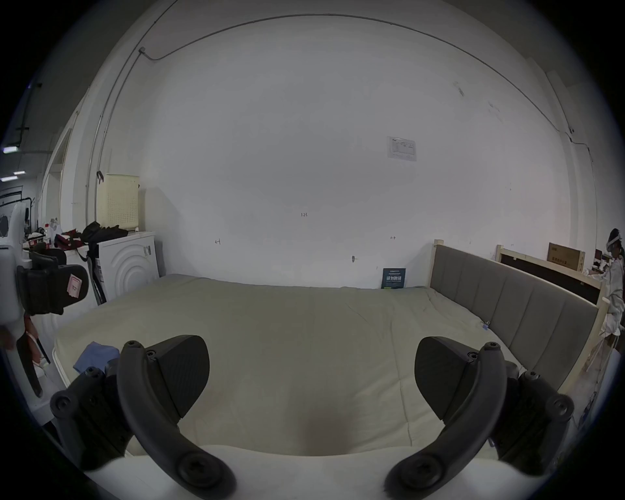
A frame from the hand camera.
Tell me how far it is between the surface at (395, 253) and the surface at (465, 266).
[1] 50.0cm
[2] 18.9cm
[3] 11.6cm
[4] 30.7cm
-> 1
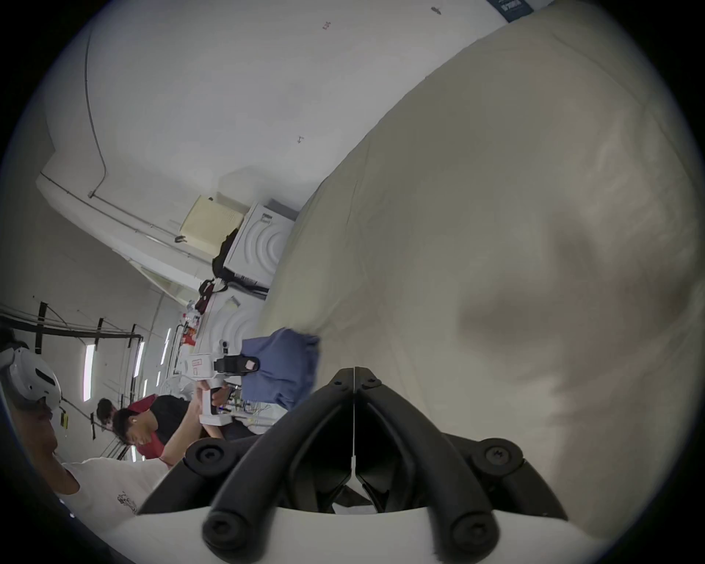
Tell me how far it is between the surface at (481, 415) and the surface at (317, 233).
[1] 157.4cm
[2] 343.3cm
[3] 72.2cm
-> 3
